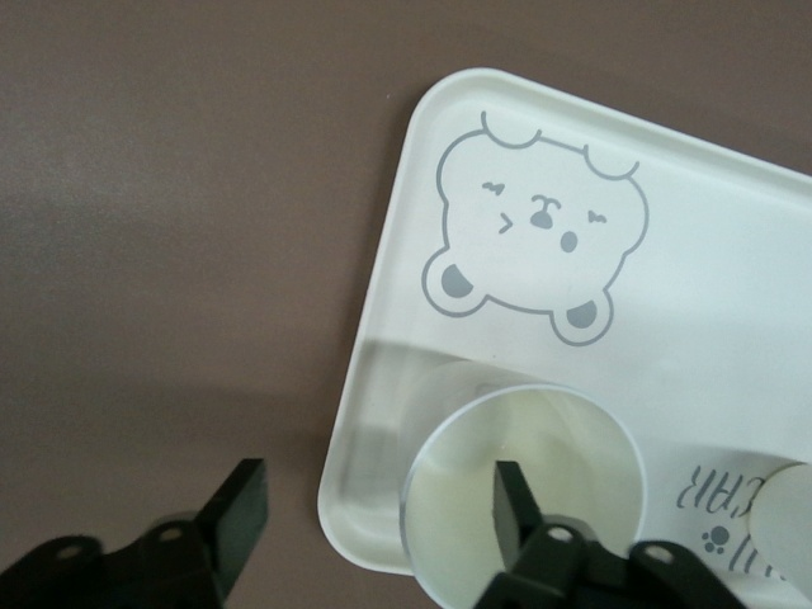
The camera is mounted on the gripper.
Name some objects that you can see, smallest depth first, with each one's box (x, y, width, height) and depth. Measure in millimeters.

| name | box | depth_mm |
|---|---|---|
| white plastic cup | [398, 362, 247, 247] | 202 |
| white tray | [318, 69, 494, 539] | 232 |

